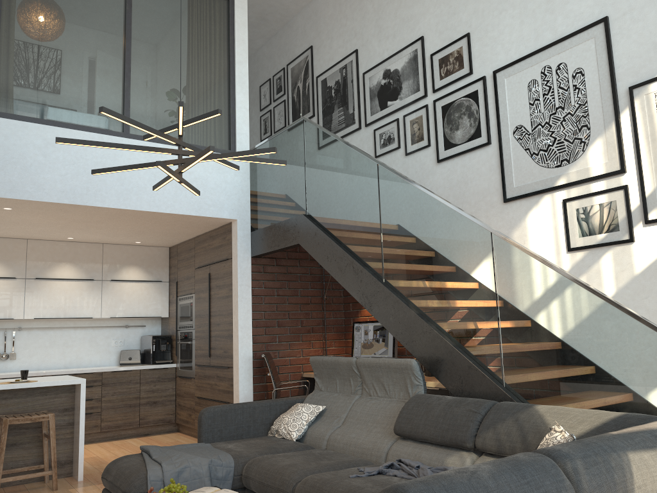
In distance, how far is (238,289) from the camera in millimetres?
5948

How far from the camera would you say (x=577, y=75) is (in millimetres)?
4363

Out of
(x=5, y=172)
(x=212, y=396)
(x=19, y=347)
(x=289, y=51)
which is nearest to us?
(x=5, y=172)

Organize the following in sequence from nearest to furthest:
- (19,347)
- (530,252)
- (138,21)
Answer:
(530,252), (138,21), (19,347)

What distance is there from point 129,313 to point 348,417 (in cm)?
421

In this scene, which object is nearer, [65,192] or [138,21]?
[65,192]

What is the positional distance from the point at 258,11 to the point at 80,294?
175 inches

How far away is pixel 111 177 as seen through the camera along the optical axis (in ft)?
17.6

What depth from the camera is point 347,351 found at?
21.6 ft

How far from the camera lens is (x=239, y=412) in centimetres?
437

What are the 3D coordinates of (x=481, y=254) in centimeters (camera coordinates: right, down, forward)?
(96, 5, 359)

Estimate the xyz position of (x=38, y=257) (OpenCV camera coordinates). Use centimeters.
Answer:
(-346, 13, 680)

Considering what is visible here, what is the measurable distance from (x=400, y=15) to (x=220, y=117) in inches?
88.2

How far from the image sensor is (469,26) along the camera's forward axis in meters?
5.32

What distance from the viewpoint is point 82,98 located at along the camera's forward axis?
5.36m

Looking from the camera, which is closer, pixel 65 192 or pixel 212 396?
pixel 65 192

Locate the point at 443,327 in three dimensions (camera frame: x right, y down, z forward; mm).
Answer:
(769, 545, 3819)

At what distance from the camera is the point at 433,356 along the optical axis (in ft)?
12.5

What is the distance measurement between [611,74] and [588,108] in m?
0.28

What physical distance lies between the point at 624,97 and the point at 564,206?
0.87 meters

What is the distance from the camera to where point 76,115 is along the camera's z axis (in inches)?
209

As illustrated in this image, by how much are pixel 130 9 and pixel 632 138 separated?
477 centimetres
